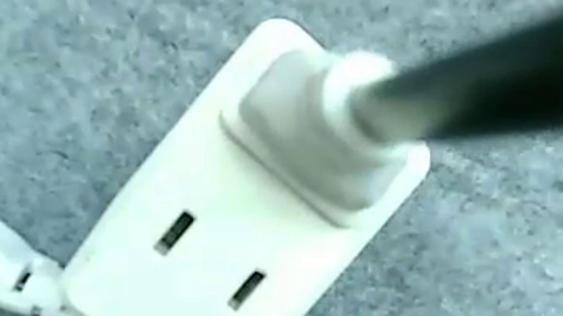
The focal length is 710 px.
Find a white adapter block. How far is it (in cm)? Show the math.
Location: (207, 259)
Endpoints: (147, 158), (314, 302)
Apparent span = √((314 − 147)² + (302 − 158)²) = 221 px
Actual span ≈ 2.8 cm
Depth = focal length × actual span ÷ apparent span = 710 × 2.8 ÷ 221 = 9.0 cm
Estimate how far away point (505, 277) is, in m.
0.12
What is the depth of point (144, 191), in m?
0.09
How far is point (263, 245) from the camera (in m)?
0.09
